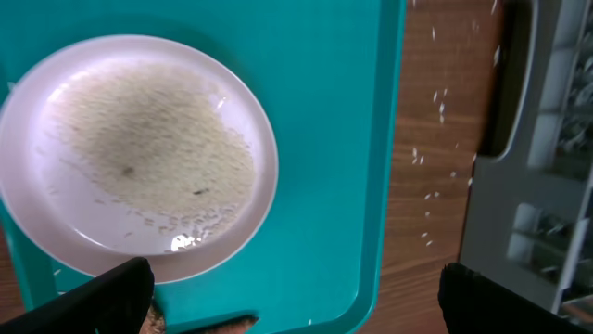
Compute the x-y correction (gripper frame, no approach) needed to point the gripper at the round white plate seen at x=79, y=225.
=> left: 0.165m; down: 0.067m
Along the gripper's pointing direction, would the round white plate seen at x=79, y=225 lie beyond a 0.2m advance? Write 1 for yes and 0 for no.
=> 0
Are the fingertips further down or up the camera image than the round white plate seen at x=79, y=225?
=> down
